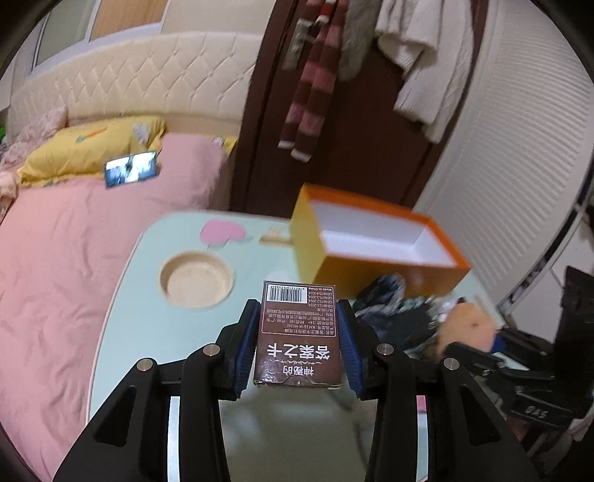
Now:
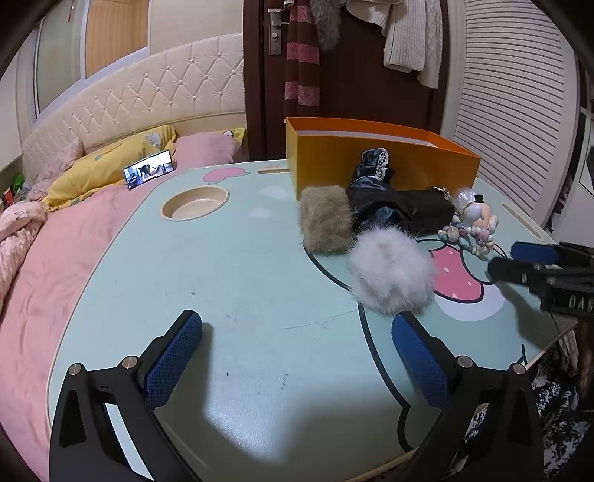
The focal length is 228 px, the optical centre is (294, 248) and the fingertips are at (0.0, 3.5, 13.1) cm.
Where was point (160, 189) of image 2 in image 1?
[152, 234]
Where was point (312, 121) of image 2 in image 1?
[328, 198]
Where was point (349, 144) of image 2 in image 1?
[371, 266]
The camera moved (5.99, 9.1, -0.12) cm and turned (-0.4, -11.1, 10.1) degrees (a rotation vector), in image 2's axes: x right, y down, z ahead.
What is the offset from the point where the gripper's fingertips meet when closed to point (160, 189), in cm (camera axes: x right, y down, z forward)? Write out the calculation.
Match in image 1: (152, 234)
Lens distortion: too large to triangulate
Depth ≈ 26.1 cm
Right of the camera ≈ -18.2 cm
Down from the camera ≈ -7.9 cm
From the fingertips = (right, down, depth) − fingertips = (-18.2, -7.9, 26.1) − (0.0, 3.5, 13.1) = (-18.2, -11.4, 13.0) cm
Would the fingertips close on that exact spot? no
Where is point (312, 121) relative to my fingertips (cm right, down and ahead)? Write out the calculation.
Match in image 1: (328, 198)
Lens distortion: too large to triangulate
Depth ≈ 28.1 cm
Right of the camera ≈ 2.4 cm
Down from the camera ≈ -17.6 cm
From the fingertips = (right, down, depth) − fingertips = (2.4, -17.6, 28.1) − (0.0, 3.5, 13.1) = (2.4, -21.1, 15.0) cm
Would the fingertips close on that exact spot? no
